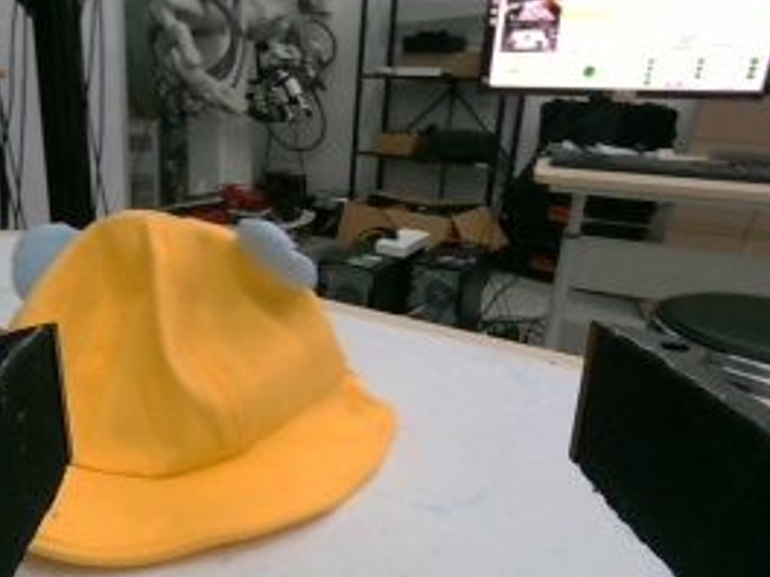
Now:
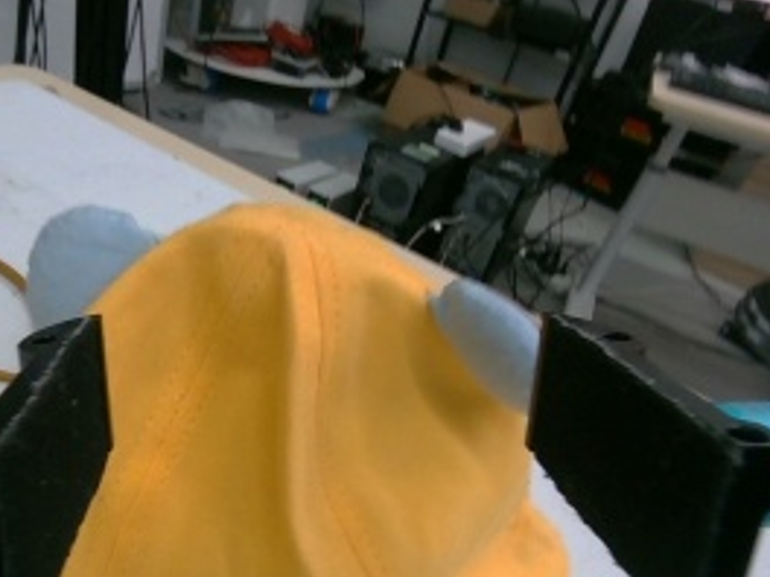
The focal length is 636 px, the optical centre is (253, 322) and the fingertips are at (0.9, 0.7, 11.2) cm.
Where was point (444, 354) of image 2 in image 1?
[252, 268]
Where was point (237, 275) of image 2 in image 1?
[123, 240]
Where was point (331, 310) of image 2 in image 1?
[176, 247]
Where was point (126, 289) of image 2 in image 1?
[64, 260]
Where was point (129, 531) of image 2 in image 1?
[85, 398]
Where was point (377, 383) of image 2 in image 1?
[215, 289]
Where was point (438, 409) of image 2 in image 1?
[259, 304]
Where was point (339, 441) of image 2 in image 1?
[197, 322]
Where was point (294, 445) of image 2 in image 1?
[166, 321]
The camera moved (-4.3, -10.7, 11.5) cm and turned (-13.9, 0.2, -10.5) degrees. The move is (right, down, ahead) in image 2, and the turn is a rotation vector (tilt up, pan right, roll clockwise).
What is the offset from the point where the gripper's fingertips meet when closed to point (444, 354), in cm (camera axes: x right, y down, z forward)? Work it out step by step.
Match in image 1: (252, 268)
Lens distortion: small
With the camera's turn undone = (252, 268) rotated by (13.9, -0.2, 10.5) degrees = (275, 108)
Shift in y = 108 - 354 = -246 px
Pixels from centre = 108 - 322 = -214 px
Depth = (focal length * move down - pixels from centre * move ahead) / shift = (636 * (-10.7) - (-214) * 11.5) / (-246) = (-6805.2 - (-2461)) / (-246) = -4344.2 / (-246) = 17.7 cm
Right of the camera = (x - centre x) * depth / focal length = (444 - 253) * 17.7 / 636 = 5.3 cm
Down from the camera = (y - centre y) * depth / focal length = (354 - 322) * 17.7 / 636 = 0.9 cm
Offset = (right, down, depth) - fingertips = (5.3, 0.9, 17.7) - (0.9, 0.7, 11.2) = (4.4, 0.2, 6.5) cm
Between the fingers? no
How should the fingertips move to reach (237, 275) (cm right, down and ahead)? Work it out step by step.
Match in image 1: (123, 240)
Lens distortion: small
With the camera's turn undone = (123, 240) rotated by (13.9, -0.2, 10.5) degrees = (145, 51)
Shift in y = 51 - 275 = -224 px
Pixels from centre = 51 - 322 = -271 px
Depth = (focal length * move down - pixels from centre * move ahead) / shift = (636 * (-10.7) - (-271) * 11.5) / (-224) = (-6805.2 - (-3116.5)) / (-224) = -3688.7 / (-224) = 16.5 cm
Right of the camera = (x - centre x) * depth / focal length = (237 - 253) * 16.5 / 636 = -0.4 cm
Down from the camera = (y - centre y) * depth / focal length = (275 - 322) * 16.5 / 636 = -1.2 cm
Offset = (right, down, depth) - fingertips = (-0.4, -1.2, 16.5) - (0.9, 0.7, 11.2) = (-1.3, -1.9, 5.3) cm
Between the fingers? no
